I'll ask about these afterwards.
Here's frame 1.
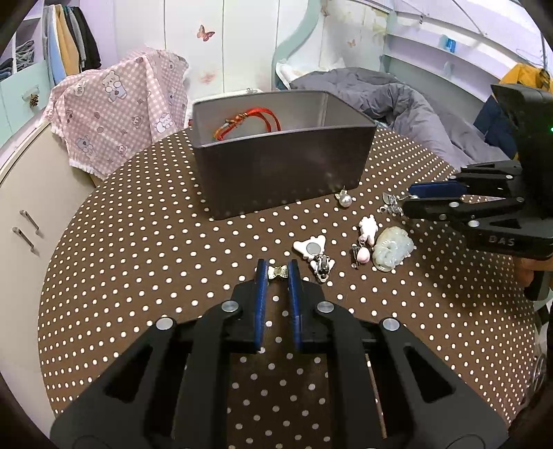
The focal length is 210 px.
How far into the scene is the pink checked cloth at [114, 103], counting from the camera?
About 552mm.
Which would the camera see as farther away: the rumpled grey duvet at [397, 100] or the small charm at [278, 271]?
The rumpled grey duvet.
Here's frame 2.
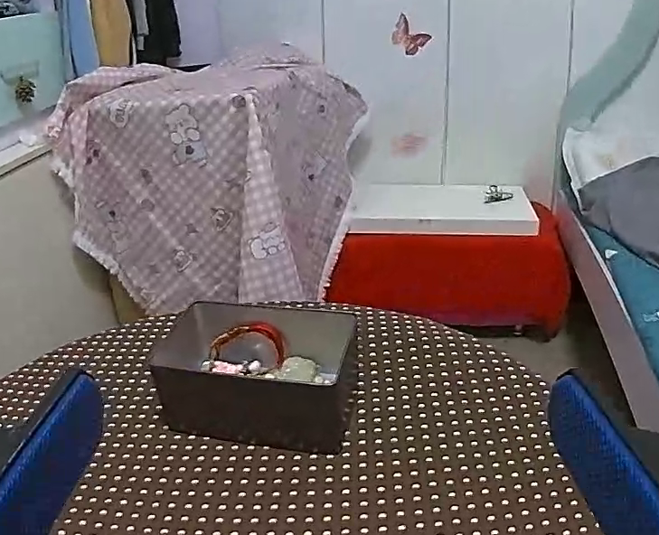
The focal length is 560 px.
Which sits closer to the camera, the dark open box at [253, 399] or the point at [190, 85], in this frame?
The dark open box at [253, 399].
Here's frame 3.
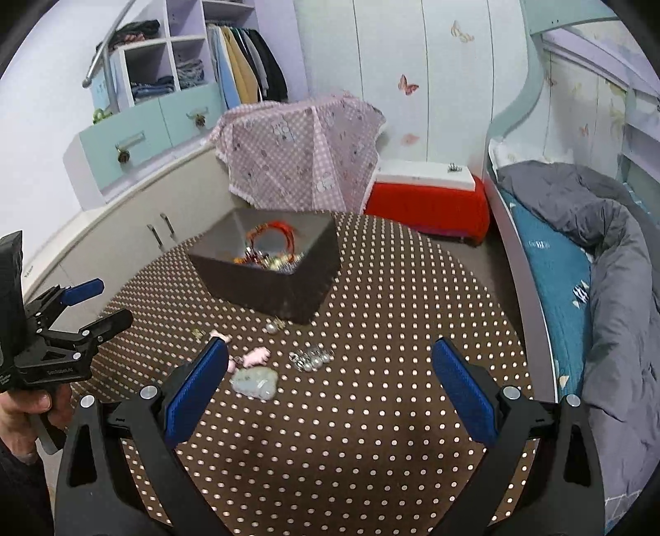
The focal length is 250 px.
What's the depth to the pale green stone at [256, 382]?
About 192mm.
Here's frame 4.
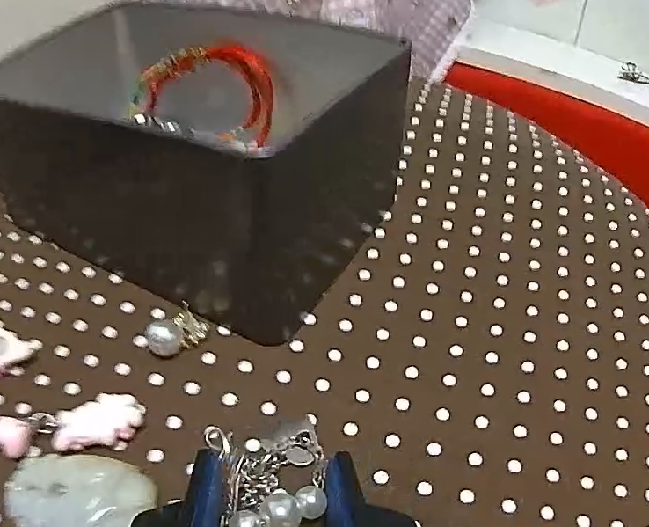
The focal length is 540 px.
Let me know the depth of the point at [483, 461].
About 139mm.
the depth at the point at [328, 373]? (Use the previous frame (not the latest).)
About 199mm.
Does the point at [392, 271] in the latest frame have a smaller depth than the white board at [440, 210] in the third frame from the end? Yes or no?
Yes.
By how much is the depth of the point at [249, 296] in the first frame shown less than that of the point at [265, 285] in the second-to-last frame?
136mm.
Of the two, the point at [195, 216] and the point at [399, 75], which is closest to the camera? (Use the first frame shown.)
The point at [195, 216].
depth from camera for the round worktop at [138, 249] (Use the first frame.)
About 143mm.
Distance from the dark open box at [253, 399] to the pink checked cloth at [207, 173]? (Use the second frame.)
About 824mm.
